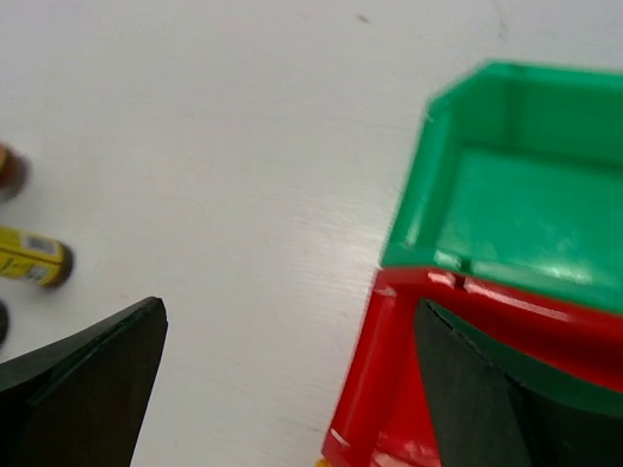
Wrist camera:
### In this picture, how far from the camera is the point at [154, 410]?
approximately 35.4 cm

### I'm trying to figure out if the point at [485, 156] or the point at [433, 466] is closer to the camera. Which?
the point at [433, 466]

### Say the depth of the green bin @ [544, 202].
approximately 30.4 cm

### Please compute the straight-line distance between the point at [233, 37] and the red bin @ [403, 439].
approximately 36.9 cm

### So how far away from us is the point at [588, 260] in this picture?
approximately 28.5 cm

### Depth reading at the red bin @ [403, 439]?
approximately 28.7 cm

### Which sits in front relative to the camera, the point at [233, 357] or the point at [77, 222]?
the point at [233, 357]

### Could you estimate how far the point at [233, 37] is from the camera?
approximately 43.5 cm

